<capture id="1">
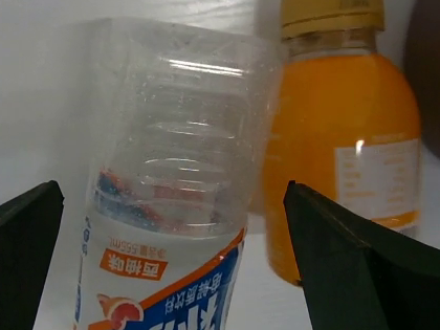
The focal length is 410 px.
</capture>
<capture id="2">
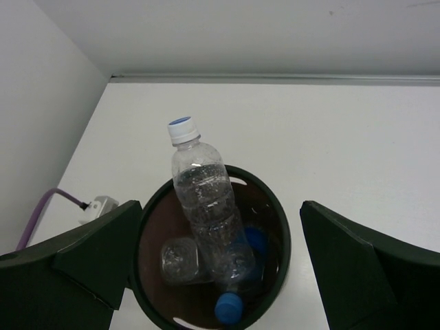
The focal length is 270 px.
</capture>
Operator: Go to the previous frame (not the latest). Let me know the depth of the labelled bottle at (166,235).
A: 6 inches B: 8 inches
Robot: A: 6 inches
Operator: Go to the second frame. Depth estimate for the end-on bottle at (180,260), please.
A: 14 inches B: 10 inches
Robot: A: 14 inches
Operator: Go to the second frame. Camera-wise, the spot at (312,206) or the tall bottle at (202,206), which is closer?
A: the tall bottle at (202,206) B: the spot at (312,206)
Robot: B: the spot at (312,206)
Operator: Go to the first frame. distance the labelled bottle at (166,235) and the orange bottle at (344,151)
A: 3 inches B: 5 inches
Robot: A: 3 inches
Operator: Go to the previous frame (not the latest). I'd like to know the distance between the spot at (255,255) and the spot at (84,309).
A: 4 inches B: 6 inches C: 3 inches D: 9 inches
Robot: A: 4 inches
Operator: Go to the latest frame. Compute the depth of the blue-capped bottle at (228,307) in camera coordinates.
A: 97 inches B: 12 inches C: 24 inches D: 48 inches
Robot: B: 12 inches
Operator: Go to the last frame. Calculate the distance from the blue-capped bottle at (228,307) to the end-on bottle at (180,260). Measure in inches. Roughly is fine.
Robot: 4 inches
